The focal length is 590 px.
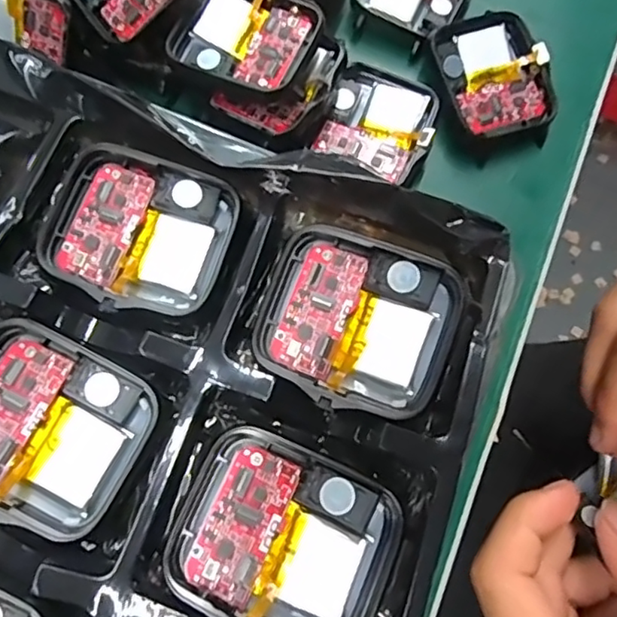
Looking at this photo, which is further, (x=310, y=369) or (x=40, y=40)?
(x=40, y=40)

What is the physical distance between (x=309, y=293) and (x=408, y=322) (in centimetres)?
2.3

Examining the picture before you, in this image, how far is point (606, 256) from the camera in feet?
3.17

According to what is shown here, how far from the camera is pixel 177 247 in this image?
14.2 centimetres

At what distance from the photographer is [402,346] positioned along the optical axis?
13.5 centimetres

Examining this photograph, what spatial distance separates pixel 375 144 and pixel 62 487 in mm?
138

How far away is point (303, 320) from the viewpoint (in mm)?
137

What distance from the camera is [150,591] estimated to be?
0.12 meters

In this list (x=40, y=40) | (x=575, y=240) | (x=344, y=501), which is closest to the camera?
(x=344, y=501)

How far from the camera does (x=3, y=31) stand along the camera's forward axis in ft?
0.62

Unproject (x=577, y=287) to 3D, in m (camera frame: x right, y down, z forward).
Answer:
(0.411, -0.032, 0.938)

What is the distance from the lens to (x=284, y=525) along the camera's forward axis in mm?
123

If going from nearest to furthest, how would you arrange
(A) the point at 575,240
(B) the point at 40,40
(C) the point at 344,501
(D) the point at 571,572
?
(C) the point at 344,501, (B) the point at 40,40, (D) the point at 571,572, (A) the point at 575,240

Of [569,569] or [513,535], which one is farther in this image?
[569,569]

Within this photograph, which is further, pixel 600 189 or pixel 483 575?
pixel 600 189

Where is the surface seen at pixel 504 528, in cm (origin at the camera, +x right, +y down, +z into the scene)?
(6.4, 7.2, 19.8)

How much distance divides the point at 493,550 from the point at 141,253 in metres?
0.14

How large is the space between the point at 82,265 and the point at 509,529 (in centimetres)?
15.6

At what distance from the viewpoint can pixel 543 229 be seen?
199mm

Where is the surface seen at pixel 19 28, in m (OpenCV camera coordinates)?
(-0.095, -0.092, 0.189)

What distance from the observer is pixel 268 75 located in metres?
0.18

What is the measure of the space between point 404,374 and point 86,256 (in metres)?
0.08
